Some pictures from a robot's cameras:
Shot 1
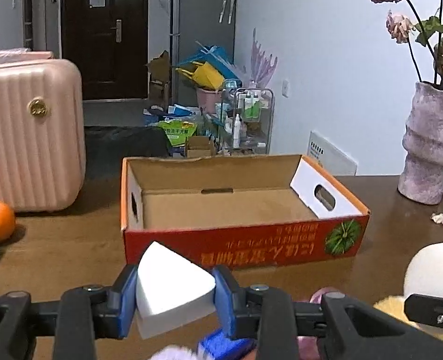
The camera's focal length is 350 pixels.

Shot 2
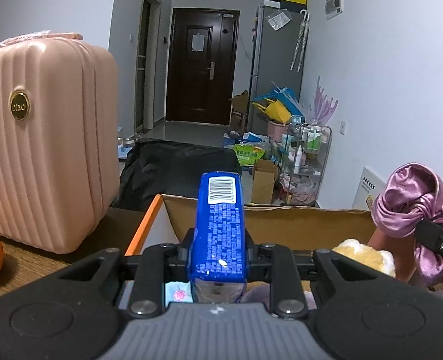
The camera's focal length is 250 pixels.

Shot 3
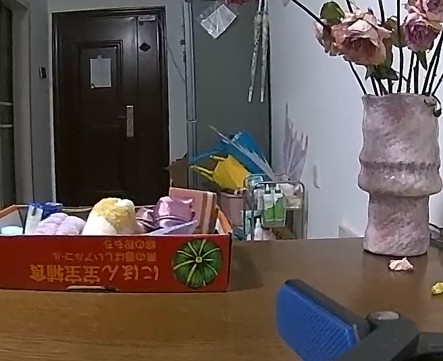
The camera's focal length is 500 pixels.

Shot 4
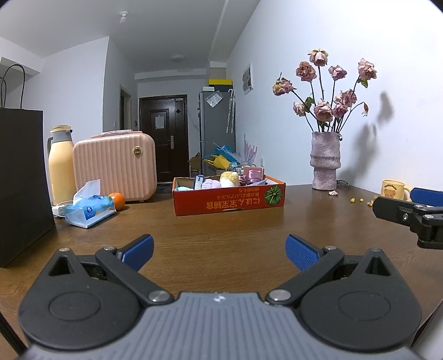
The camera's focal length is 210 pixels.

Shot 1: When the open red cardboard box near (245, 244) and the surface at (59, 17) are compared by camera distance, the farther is the surface at (59, 17).
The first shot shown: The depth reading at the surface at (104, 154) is 1.3 meters.
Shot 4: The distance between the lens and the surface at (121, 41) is 2.5 meters.
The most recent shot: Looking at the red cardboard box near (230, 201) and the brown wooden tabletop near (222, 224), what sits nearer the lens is the brown wooden tabletop.
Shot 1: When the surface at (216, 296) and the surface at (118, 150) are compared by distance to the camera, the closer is the surface at (216, 296).
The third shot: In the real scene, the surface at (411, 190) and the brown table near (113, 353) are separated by 0.5 meters, point to point.
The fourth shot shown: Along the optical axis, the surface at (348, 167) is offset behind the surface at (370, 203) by 0.3 meters.
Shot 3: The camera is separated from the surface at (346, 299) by 0.6 meters.
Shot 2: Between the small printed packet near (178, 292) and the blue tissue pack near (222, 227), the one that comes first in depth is the blue tissue pack.
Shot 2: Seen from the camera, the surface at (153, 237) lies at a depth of 0.2 meters.
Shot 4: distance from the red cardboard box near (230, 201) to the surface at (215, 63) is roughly 3.9 meters
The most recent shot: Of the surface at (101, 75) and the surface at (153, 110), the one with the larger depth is the surface at (153, 110).
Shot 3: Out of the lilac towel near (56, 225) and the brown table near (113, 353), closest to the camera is the brown table.
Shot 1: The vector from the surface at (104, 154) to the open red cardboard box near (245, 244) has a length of 1.0 meters.
